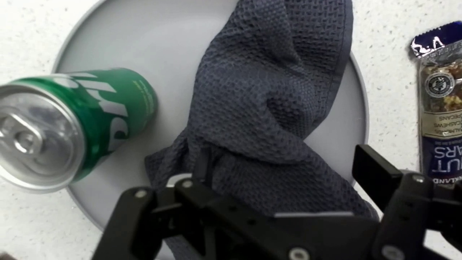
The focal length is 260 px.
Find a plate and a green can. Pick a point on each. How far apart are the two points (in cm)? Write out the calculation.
Plate: pixel (162, 36), depth ≈ 20.8 cm
Green can: pixel (94, 115), depth ≈ 12.9 cm
Difference in the image plane ≈ 6.7 cm
Depth difference = 20.8 - 12.9 = 7.9 cm
Total distance = √(difference in the image plane² + depth difference²) = √(6.7² + 7.9²) = 10.4 cm
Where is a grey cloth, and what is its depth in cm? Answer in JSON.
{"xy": [238, 94], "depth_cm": 18.4}
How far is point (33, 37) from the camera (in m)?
0.210
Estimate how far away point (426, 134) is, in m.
0.230
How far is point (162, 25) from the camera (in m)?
0.205
